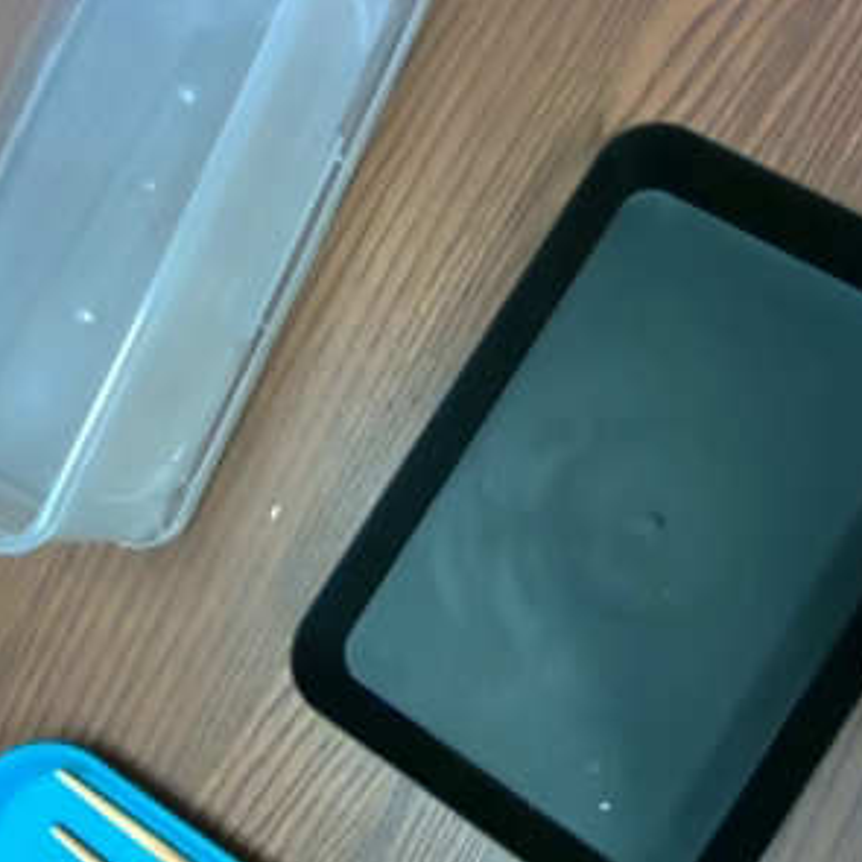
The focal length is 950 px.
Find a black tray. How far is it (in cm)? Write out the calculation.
Position in the image: (743, 442)
Edge pixels: (478, 822), (861, 217)
Apparent size = √((861 − 478)² + (822 − 217)²) = 716 px
True size ≈ 27.9 cm
Distance = focal length × true size / apparent size = 950 × 27.9 / 716 = 37.0 cm
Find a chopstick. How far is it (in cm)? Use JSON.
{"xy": [94, 799], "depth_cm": 41.6}
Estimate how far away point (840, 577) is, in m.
0.370
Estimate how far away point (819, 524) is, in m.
0.374
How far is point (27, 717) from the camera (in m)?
0.435
